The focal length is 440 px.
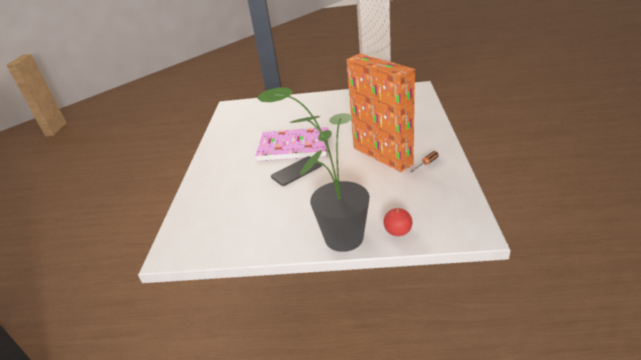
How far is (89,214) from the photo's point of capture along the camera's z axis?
234.8 cm

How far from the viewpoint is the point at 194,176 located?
1.27 meters

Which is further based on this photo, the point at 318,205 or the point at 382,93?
the point at 382,93

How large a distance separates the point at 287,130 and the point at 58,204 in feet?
5.78

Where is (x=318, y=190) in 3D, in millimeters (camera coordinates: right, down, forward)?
(-4, 23, 959)

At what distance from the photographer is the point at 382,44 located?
2.66 m

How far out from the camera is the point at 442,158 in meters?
1.21

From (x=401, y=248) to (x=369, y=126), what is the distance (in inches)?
15.25

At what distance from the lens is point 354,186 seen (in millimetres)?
957

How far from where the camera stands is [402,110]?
106.9cm

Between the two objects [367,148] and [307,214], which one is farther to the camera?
[367,148]

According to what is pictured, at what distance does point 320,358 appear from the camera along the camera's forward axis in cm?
150.4

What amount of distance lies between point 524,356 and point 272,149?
3.478ft

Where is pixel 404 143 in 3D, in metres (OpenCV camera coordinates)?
(0.218, -0.094, 1.130)

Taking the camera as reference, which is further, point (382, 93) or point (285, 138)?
point (285, 138)

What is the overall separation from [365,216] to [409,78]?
0.36 metres

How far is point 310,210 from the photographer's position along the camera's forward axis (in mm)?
1087
